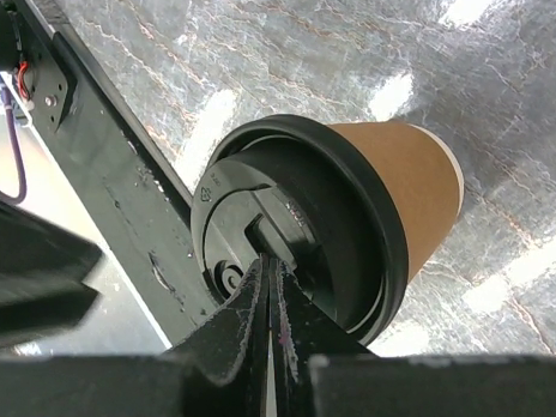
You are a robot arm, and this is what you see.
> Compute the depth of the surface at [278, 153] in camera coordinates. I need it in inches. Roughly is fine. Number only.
6
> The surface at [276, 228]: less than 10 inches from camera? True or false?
true
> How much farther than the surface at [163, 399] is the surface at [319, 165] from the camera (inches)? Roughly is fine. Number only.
4
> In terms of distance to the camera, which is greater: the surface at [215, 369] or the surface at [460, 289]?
surface at [460, 289]
